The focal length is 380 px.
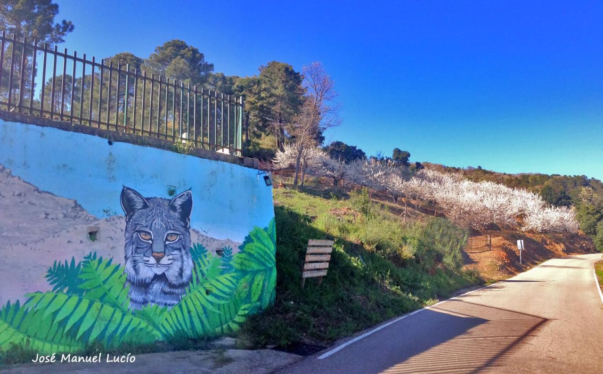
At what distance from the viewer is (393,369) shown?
5637mm

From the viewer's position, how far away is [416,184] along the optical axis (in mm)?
43656

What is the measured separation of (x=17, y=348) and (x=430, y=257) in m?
16.0

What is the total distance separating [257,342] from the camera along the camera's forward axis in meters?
6.79

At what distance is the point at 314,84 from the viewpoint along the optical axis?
102 ft

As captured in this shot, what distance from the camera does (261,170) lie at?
866 centimetres

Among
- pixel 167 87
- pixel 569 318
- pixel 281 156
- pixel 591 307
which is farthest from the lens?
pixel 281 156

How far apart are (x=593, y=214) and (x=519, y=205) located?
20114mm

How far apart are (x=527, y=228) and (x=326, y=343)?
51.3 m

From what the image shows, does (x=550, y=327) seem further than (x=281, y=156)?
No

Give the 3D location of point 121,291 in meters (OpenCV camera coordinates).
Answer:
(-2.74, 1.59, 5.76)

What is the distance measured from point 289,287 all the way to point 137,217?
4288 mm

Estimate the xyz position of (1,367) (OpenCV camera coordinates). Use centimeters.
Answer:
(-353, 213, 444)

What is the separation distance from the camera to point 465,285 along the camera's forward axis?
711 inches

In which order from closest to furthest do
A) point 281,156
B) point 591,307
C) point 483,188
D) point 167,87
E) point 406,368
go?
point 406,368 < point 167,87 < point 591,307 < point 281,156 < point 483,188

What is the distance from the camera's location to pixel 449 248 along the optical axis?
2059 cm

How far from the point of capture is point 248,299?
7.62 meters

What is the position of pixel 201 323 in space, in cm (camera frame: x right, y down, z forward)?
(-176, 240, 663)

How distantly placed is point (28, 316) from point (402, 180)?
4298 centimetres

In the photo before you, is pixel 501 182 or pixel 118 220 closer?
pixel 118 220

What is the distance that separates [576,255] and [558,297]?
42.7 metres

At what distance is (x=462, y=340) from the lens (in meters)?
7.50
